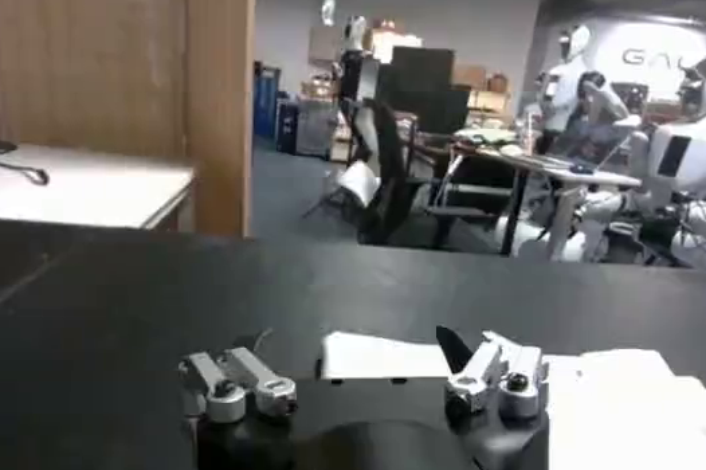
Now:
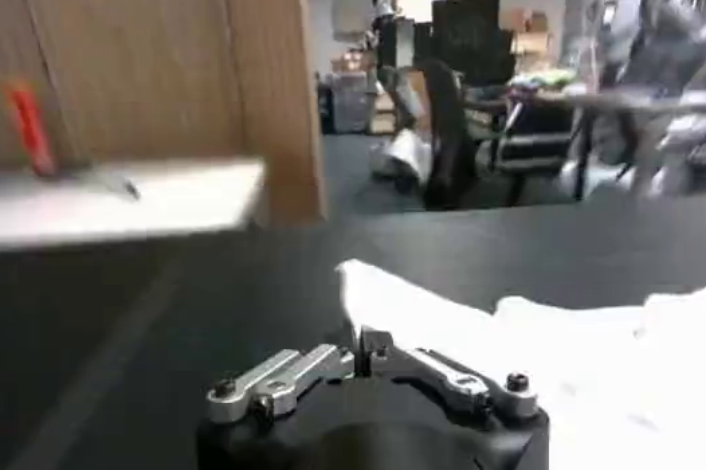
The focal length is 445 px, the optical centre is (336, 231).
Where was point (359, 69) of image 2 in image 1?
[326, 96]
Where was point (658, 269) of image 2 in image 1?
[496, 319]
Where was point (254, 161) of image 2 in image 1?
[188, 168]
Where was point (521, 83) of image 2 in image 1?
[466, 137]
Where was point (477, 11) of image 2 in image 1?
[432, 63]
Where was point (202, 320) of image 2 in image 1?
[56, 312]
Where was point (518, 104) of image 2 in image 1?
[460, 155]
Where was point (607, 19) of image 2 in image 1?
[550, 92]
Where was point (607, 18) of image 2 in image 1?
[550, 91]
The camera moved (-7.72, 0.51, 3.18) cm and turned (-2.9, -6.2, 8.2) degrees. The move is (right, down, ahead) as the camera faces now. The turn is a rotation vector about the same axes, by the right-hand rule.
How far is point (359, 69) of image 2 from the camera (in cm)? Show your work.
In image 1: (326, 96)
Lens distortion: small
Without the rotation = (326, 96) rotated by (2.9, 6.2, -8.2) degrees = (353, 70)
Disparity in x = 353 - 359 = -6 px, too small to triangulate
Depth by eye ≈ 603.4 cm
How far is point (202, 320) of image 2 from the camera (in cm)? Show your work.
In image 1: (56, 312)
Lens distortion: small
Without the rotation = (56, 312) rotated by (2.9, 6.2, -8.2) degrees = (133, 318)
Disparity in x = 133 - 202 = -69 px
Pixels from centre = 133 - 336 = -203 px
Depth = (focal length · move right - pixels from centre · move ahead) / disparity = (445 · (-7.72) - (-203) · 3.18) / (-69) = (-3435.4 - (-645.54)) / (-69) = -2789.86 / (-69) = 40.4 cm
